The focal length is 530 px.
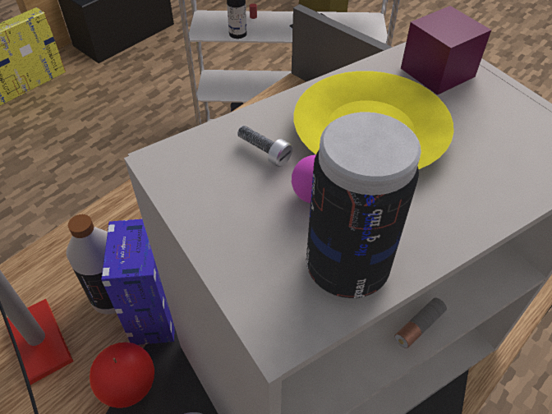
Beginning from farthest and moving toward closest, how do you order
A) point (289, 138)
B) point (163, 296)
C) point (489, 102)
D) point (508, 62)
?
point (508, 62) → point (163, 296) → point (489, 102) → point (289, 138)

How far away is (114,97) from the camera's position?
2372 millimetres

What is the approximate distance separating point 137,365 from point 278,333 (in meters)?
0.377

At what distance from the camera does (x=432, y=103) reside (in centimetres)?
50.8

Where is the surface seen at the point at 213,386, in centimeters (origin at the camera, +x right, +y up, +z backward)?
(-7.2, -20.9, -61.8)

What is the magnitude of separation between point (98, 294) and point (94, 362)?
10.7 cm

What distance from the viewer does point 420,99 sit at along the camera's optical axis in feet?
1.684

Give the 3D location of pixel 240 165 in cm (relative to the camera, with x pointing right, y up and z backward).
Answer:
(-3.2, 3.7, -47.3)

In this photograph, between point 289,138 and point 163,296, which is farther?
point 163,296

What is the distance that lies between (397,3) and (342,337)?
1.490 meters

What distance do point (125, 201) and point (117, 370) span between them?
1.186 feet

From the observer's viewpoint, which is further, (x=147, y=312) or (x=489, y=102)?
(x=147, y=312)

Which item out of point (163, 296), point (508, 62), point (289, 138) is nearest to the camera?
point (289, 138)

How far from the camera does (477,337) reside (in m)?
0.772

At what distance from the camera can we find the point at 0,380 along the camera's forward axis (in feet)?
2.413

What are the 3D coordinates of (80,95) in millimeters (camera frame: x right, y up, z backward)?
(-883, 501, -2380)

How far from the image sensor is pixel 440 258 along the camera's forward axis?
0.410 metres

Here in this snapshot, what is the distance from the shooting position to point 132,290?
660 millimetres

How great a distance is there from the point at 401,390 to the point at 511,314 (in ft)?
0.576

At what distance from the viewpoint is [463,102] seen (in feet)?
1.741

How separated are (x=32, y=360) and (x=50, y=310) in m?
0.080

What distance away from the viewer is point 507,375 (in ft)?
5.083
